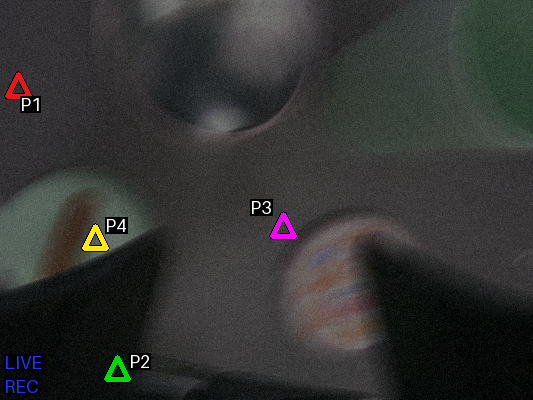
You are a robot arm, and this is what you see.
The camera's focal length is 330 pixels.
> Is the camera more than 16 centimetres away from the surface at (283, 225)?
yes
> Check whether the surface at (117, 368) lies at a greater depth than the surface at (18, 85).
no
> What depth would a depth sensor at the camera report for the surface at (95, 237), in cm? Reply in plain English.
23.7 centimetres.
